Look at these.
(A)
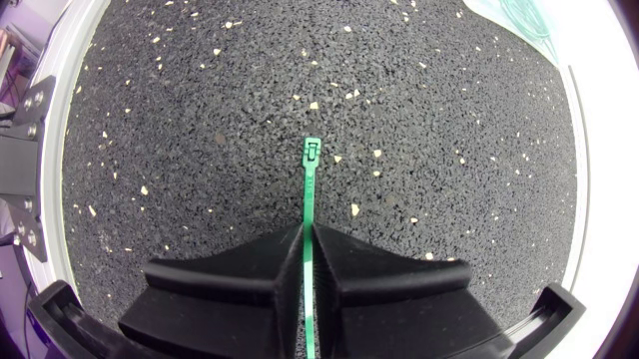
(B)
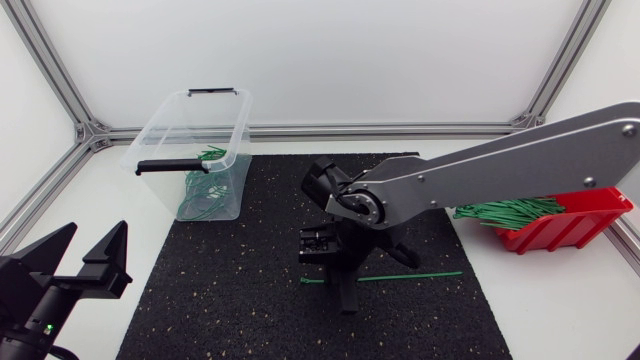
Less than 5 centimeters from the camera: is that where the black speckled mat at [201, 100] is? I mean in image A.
Nope
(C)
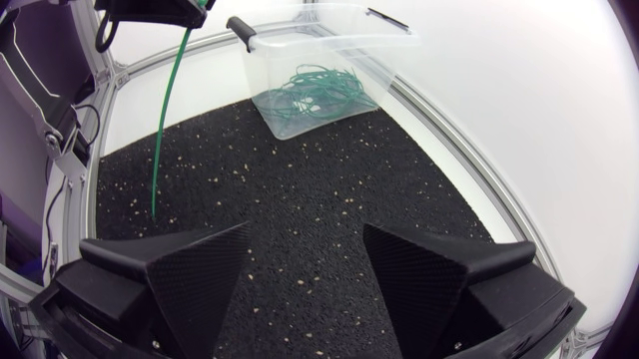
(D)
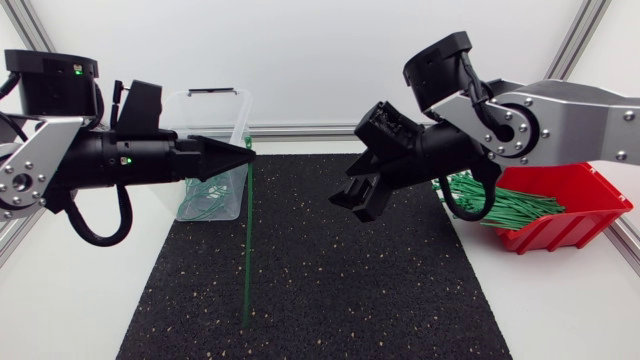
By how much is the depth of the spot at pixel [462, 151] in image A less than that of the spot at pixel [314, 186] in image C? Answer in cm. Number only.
19.9
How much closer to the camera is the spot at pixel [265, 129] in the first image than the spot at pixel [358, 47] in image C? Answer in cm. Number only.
14.0
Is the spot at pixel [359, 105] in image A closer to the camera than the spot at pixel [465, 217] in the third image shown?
Yep
